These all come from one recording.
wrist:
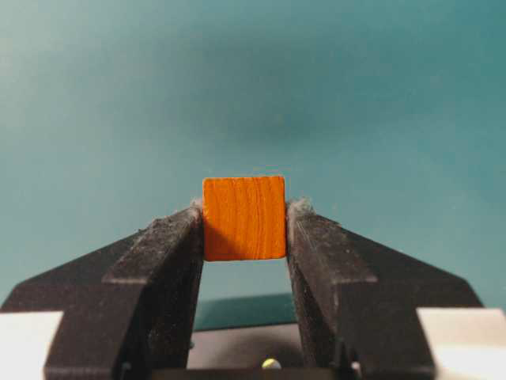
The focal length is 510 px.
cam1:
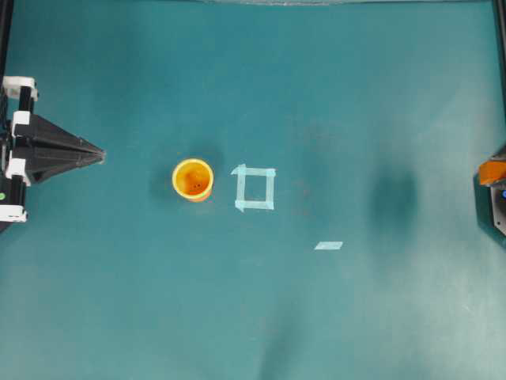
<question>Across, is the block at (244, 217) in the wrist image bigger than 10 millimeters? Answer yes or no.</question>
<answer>yes</answer>
